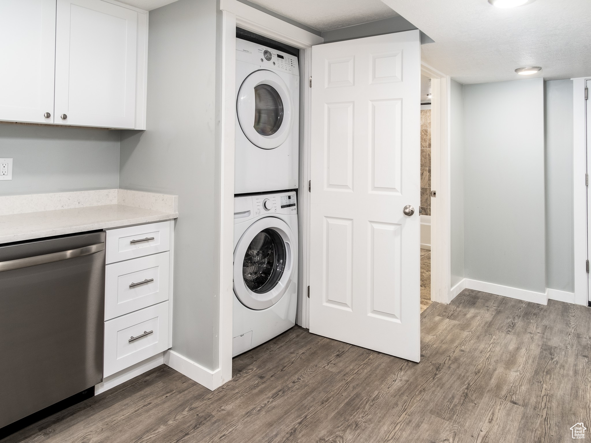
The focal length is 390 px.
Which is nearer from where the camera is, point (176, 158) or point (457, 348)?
point (176, 158)

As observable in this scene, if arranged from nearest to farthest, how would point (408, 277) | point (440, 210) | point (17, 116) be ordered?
1. point (17, 116)
2. point (408, 277)
3. point (440, 210)

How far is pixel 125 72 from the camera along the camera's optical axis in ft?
7.45

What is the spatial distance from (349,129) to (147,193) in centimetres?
132

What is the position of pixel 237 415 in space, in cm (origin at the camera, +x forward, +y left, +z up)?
(188, 28, -94)

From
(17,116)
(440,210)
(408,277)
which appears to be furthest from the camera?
(440,210)

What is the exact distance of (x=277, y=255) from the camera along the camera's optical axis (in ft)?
8.95

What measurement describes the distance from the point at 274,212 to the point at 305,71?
99 cm

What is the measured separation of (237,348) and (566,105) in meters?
3.38

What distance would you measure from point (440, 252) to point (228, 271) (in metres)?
2.09

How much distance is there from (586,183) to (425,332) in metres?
1.96

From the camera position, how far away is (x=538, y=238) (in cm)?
343

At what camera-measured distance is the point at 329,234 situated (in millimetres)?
2637

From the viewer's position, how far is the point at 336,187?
2588mm

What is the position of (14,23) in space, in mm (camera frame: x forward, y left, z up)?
(1837, 1327, 934)

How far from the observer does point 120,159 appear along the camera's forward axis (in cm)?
259

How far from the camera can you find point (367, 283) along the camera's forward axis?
2.51 meters

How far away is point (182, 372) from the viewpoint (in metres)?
2.25

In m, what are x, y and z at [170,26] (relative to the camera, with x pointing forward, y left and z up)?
(2.19, 0.70, 1.10)

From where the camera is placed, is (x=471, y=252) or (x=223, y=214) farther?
(x=471, y=252)

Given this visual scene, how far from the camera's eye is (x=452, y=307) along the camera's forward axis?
3375 millimetres

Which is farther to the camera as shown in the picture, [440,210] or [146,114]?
[440,210]

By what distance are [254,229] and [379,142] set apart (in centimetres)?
94
